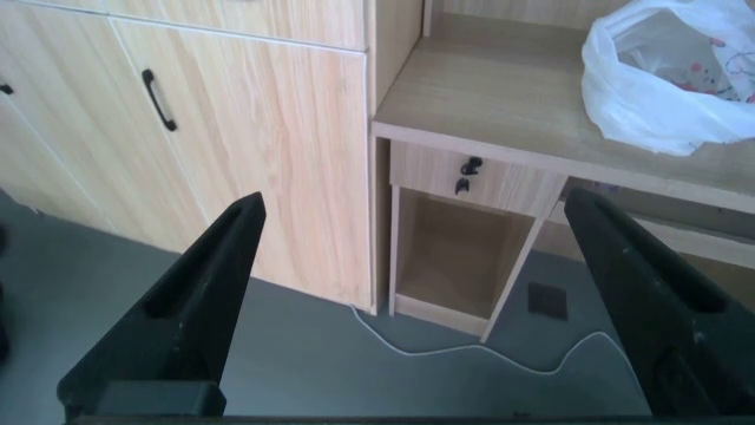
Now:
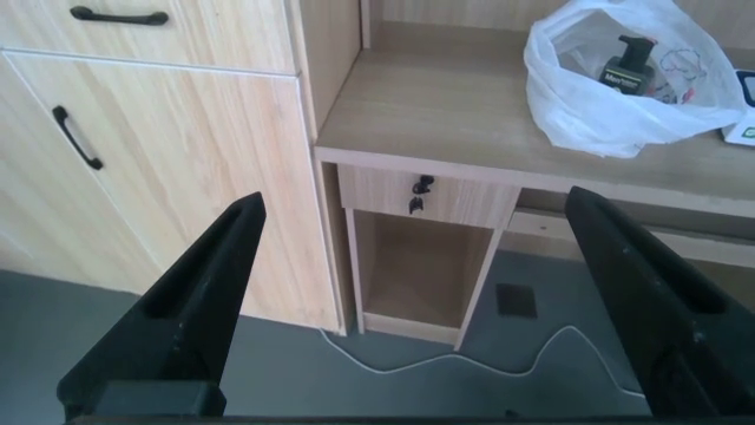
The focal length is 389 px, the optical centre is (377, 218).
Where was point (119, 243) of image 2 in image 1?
[178, 204]
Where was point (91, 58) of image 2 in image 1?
[182, 26]
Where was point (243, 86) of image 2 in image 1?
[314, 59]
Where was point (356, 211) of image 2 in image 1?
[403, 189]
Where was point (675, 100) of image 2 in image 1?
[738, 101]
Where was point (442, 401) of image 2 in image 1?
[465, 389]
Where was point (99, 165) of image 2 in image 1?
[173, 127]
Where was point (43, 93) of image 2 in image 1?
[135, 57]
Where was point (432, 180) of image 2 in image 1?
[480, 162]
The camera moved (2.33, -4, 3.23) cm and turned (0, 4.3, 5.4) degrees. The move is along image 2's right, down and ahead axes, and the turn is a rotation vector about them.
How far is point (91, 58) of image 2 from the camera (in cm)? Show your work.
In image 1: (182, 26)
Lens distortion: small
With the camera's turn undone = (182, 26) rotated by (0, -4.3, -5.4) degrees = (126, 39)
Shift in x = 126 − 91 = 35 px
Pixels from centre = 126 − 377 = -251 px
Depth = (focal length × move right − pixels from centre × move ahead) ÷ shift = (389 × 2.33 − (-251) × 3.23) ÷ 35 = (906.37 − (-810.73)) ÷ 35 = 1717.1 ÷ 35 = 49.1 cm
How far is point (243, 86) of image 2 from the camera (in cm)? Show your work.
In image 1: (314, 59)
Lens distortion: small
With the camera's turn undone = (314, 59) rotated by (0, -4.3, -5.4) degrees = (269, 64)
Shift in x = 269 − 243 = 26 px
Pixels from centre = 269 − 377 = -108 px
Depth = (focal length × move right − pixels from centre × move ahead) ÷ shift = (389 × 2.33 − (-108) × 3.23) ÷ 26 = (906.37 − (-348.84)) ÷ 26 = 1255.21 ÷ 26 = 48.3 cm
